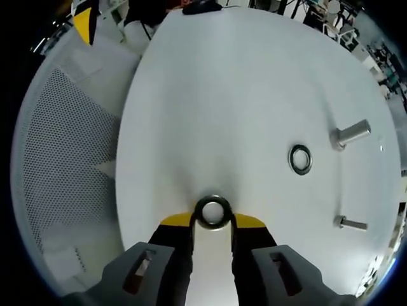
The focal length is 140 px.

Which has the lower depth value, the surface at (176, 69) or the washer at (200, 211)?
The washer at (200, 211).
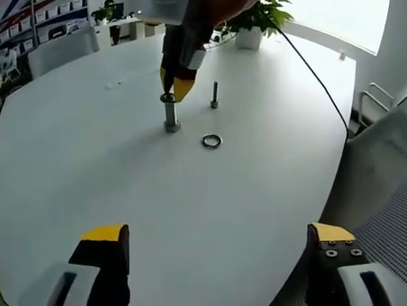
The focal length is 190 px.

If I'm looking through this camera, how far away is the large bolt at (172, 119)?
The large bolt at (172, 119) sits about 33.2 centimetres away.
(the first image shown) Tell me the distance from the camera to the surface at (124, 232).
Looks like 12.1 centimetres.
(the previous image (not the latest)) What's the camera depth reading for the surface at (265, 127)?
Around 13.5 centimetres.
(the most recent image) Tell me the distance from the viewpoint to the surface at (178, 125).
About 34.8 centimetres.
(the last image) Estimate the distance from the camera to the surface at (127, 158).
Roughly 29.6 centimetres from the viewpoint.
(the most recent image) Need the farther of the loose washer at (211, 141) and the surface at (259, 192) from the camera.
The loose washer at (211, 141) is the farther one.
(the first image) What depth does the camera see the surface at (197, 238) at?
About 11.7 centimetres.
